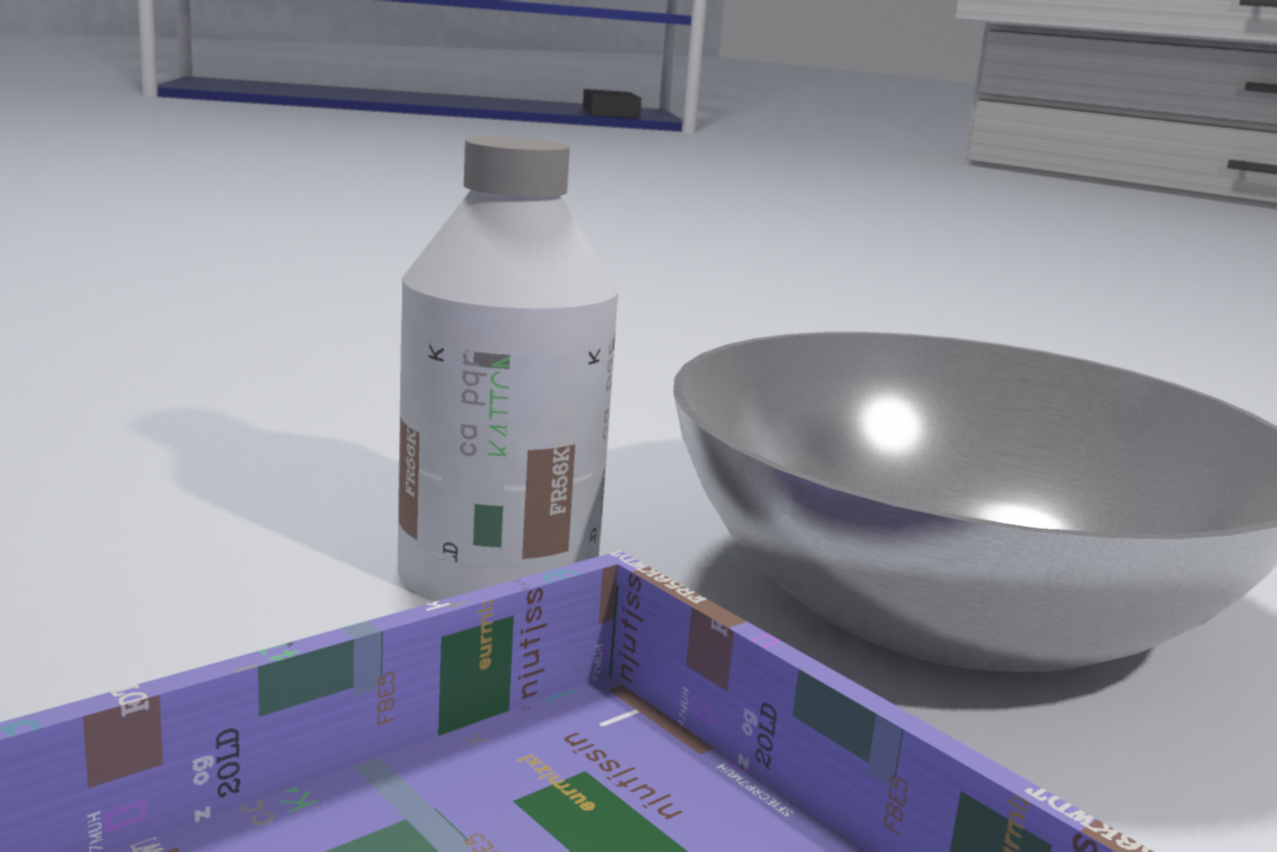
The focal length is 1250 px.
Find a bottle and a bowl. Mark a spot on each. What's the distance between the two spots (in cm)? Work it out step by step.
Bottle: pixel (504, 380), depth ≈ 34.8 cm
Bowl: pixel (987, 466), depth ≈ 45.6 cm
Gap in the image plane ≈ 16.7 cm
Depth gap = 45.6 − 34.8 = 10.8 cm
Distance = √(gap in the image plane² + depth gap²) = √(16.7² + 10.8²) = 19.9 cm
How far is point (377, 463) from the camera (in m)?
0.480
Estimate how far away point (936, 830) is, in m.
0.256
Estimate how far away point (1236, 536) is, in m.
0.299
